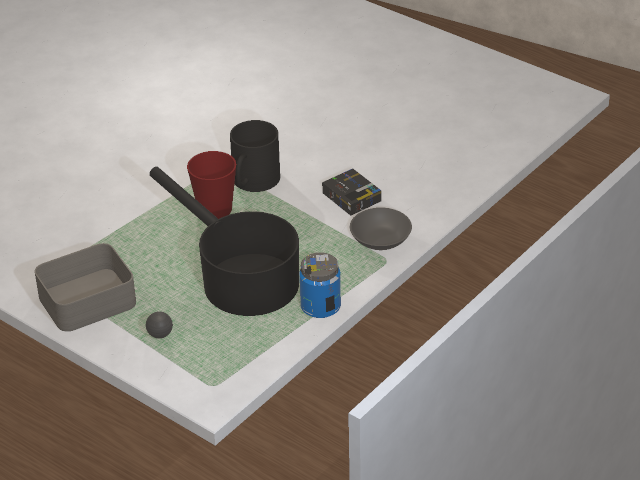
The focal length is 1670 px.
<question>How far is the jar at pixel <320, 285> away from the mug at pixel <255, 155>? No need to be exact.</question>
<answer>0.4 m.</answer>
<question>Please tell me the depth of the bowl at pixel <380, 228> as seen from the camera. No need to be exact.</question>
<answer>3.0 m.</answer>
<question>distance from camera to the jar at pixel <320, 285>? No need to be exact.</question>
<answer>2.8 m.</answer>
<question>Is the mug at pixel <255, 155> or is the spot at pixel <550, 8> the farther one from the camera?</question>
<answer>The spot at pixel <550, 8>.</answer>
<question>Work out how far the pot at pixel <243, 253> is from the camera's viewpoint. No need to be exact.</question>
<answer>3.0 m.</answer>
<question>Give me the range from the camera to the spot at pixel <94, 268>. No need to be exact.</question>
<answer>2.9 m.</answer>
